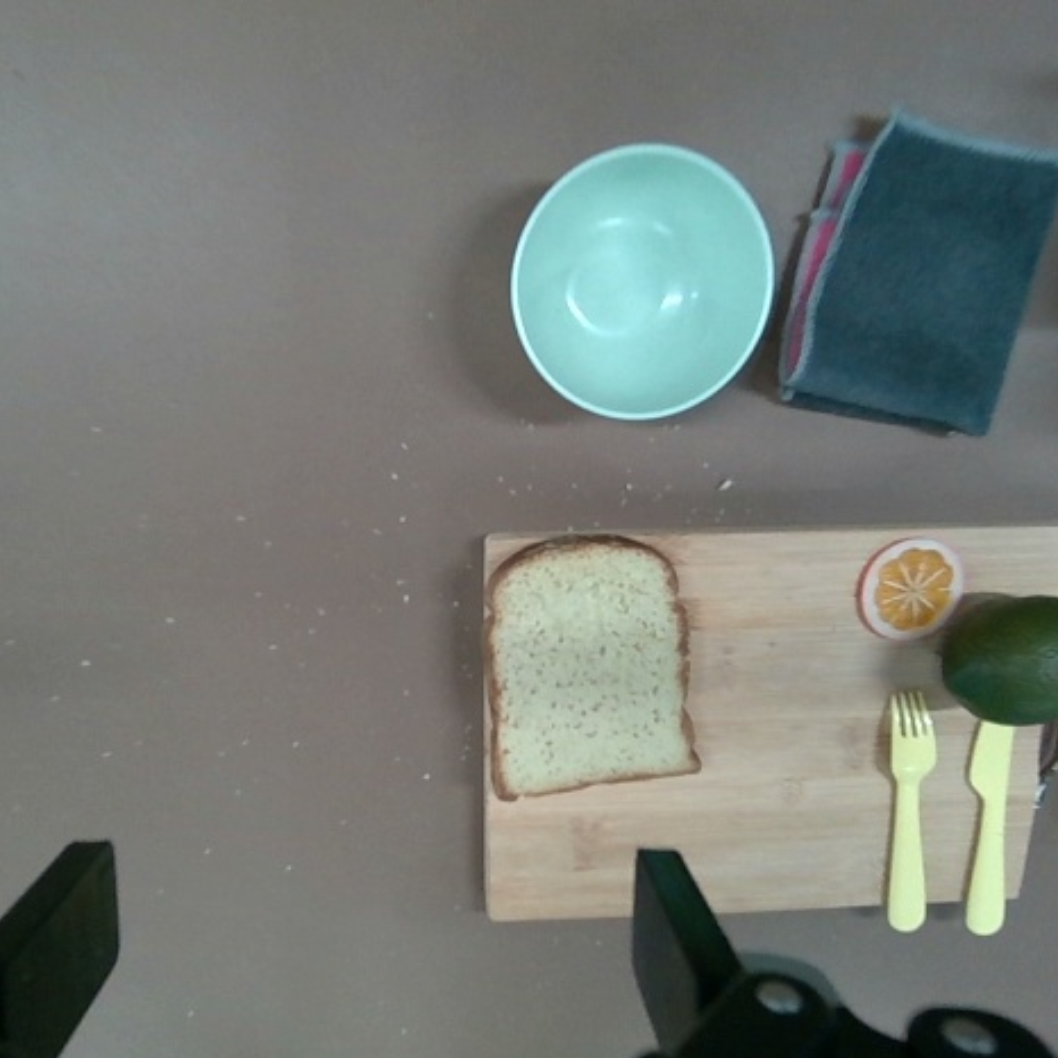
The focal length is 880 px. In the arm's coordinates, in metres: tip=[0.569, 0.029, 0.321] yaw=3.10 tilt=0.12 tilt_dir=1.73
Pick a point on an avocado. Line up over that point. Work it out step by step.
Avocado: at (1031, 659)
Spot straight below the gripper: (402, 524)
Error right in the image ≈ 0.310 m
Error up in the image ≈ -0.057 m
Image right, in the arm's axes = (cos(yaw), sin(yaw)) = (cos(3.10), sin(3.10)) = (-0.999, 0.042)
Image up, in the arm's axes = (-sin(yaw), cos(yaw)) = (-0.042, -0.999)
Move = error right × image right + error up × image up = 0.310 × (-0.999, 0.042) + (-0.057) × (-0.042, -0.999) = (-0.307, 0.070) m
New position = tip + move = (0.569, 0.029) + (-0.307, 0.070) = (0.262, 0.099) m
Distance to move = √((-0.307)² + 0.070²) = 0.315 m
Lined up already (within 0.02 m)? 0.315 ≥ 0.02, so no
